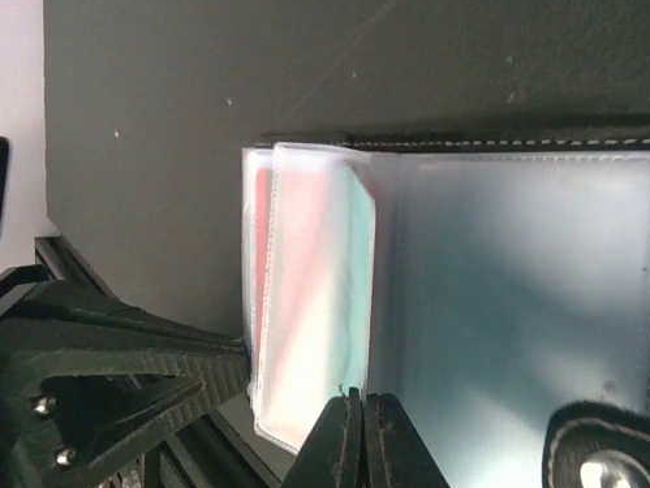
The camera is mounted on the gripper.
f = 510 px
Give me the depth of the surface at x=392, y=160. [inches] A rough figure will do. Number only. 5
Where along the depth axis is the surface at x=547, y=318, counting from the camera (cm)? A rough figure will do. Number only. 10
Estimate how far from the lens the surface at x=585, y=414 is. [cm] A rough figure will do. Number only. 9
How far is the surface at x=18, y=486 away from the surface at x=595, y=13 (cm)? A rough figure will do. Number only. 21
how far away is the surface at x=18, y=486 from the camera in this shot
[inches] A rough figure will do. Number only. 7
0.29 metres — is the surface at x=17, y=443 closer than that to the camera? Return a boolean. true
